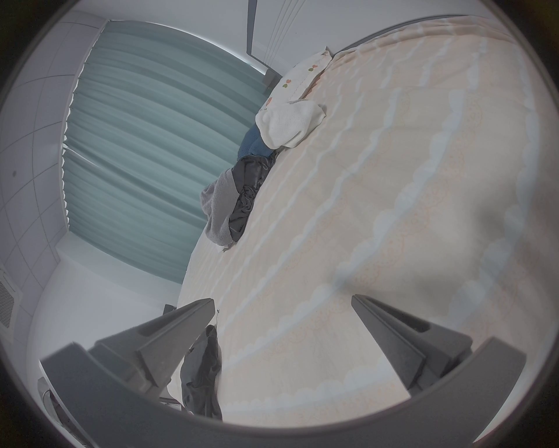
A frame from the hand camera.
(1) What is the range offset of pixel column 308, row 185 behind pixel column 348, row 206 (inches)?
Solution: 3.1
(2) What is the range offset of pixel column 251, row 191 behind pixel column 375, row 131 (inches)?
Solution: 11.0
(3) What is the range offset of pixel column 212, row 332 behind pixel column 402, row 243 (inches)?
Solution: 7.8
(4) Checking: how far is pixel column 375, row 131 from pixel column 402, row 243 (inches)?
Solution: 5.5
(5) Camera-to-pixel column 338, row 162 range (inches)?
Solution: 7.3
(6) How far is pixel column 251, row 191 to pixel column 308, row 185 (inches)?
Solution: 9.3
